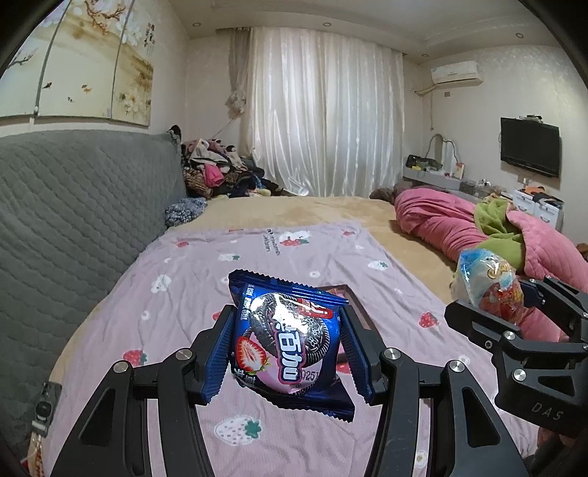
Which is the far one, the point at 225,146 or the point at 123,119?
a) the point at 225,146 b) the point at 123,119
a)
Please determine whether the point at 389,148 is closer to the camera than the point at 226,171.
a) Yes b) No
b)
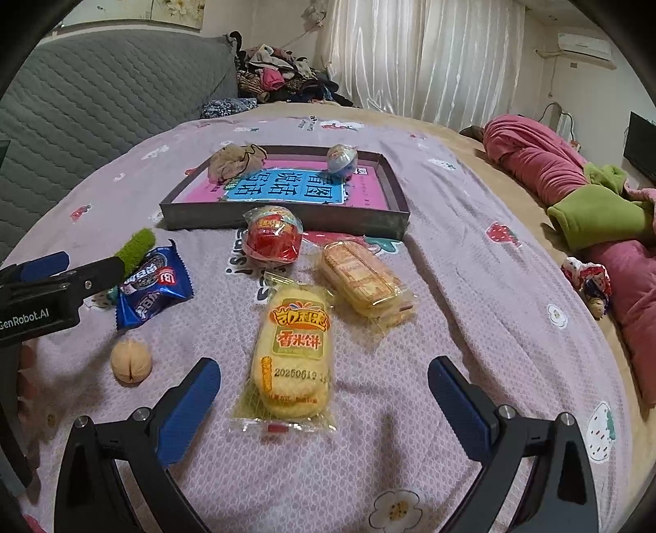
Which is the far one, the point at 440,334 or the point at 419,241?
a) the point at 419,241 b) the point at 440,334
a)
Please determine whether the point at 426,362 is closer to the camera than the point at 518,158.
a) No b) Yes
b)
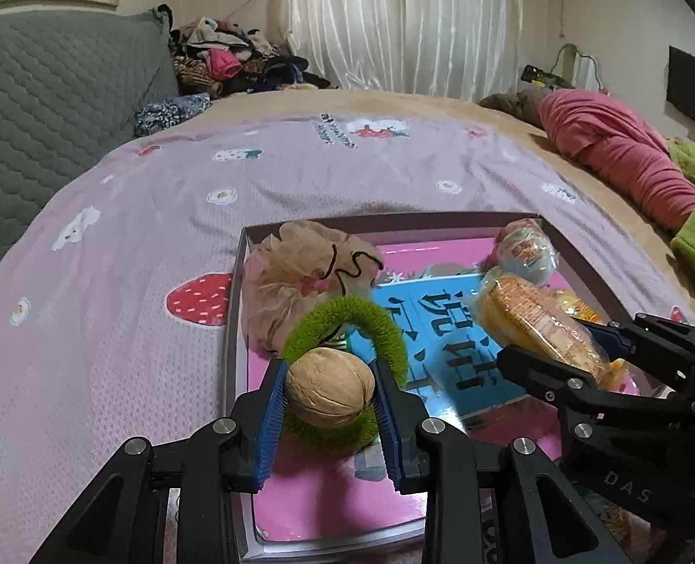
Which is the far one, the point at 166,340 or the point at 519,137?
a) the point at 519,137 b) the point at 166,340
a)
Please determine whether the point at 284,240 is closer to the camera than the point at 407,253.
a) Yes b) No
a)
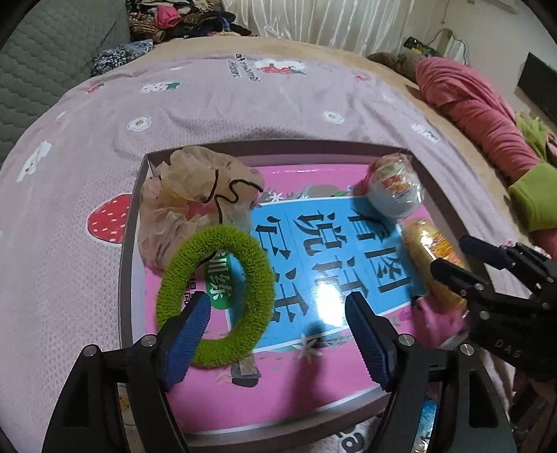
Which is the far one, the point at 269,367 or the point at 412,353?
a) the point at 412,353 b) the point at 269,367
b)
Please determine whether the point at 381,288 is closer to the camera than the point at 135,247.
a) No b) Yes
a)
